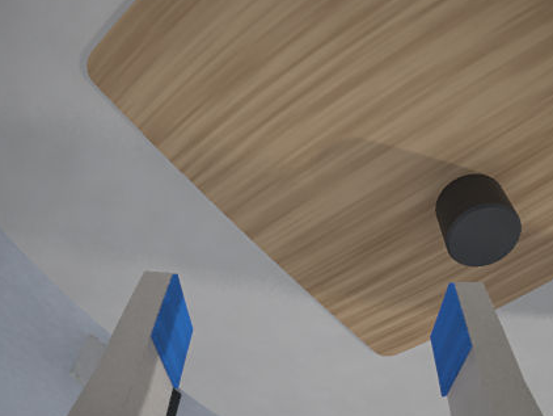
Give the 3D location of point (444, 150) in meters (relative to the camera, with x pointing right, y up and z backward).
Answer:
(0.079, 0.028, -0.183)

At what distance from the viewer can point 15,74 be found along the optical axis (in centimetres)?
18.8

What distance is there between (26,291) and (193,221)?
2.055m

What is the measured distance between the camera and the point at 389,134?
18.3 centimetres

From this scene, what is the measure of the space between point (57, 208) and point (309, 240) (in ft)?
0.515

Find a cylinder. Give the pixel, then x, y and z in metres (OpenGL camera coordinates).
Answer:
(477, 221), at (0.089, -0.005, -0.169)

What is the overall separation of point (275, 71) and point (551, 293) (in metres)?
0.223

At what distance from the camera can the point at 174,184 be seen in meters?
0.216

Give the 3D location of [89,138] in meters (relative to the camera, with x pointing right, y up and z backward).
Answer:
(-0.100, 0.037, -0.206)

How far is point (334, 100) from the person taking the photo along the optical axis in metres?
0.178

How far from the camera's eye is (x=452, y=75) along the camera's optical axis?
0.163m

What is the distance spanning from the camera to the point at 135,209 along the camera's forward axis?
0.228 meters

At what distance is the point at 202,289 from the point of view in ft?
0.848

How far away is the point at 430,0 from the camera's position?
0.147 metres
